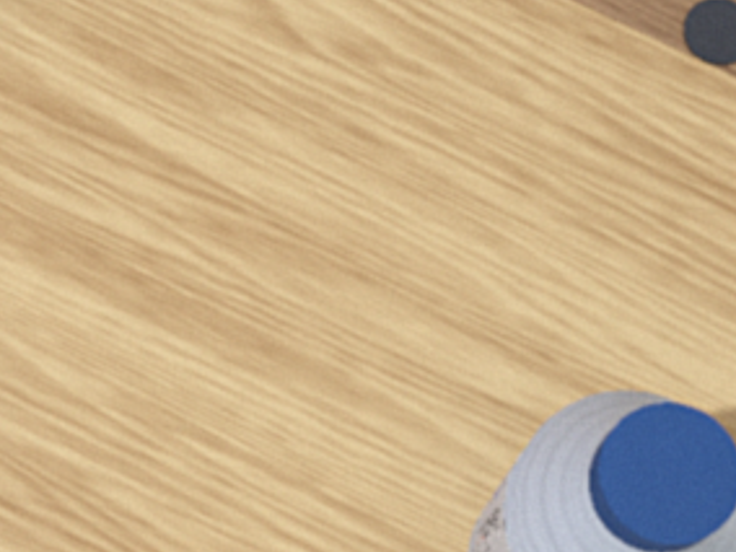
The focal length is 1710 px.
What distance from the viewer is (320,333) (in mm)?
496

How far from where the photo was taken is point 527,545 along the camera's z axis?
0.386 m

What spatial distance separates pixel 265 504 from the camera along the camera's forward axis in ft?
1.574

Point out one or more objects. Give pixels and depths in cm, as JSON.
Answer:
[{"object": "bottle", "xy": [610, 527], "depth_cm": 35.9}, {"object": "coin", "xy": [719, 32], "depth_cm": 53.0}]

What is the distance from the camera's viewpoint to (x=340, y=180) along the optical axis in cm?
51.1

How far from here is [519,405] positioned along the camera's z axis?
493 mm
